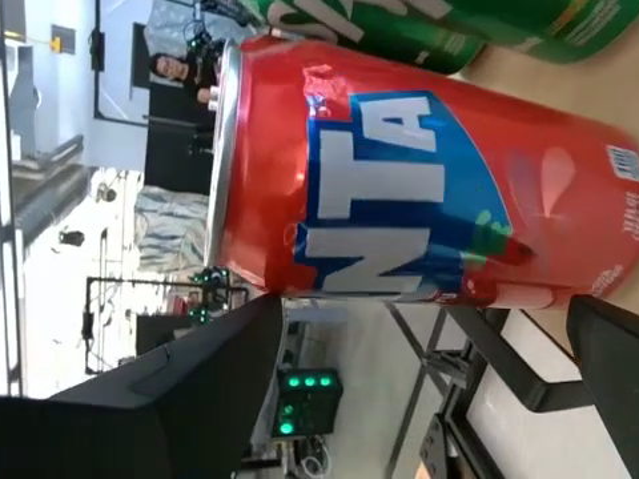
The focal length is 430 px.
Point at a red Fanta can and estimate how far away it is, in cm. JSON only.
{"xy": [412, 188], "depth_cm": 10.4}
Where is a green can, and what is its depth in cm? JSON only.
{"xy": [376, 27], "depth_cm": 19.4}
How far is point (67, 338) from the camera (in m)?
4.044
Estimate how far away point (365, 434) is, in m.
2.957
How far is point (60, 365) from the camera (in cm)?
403.2
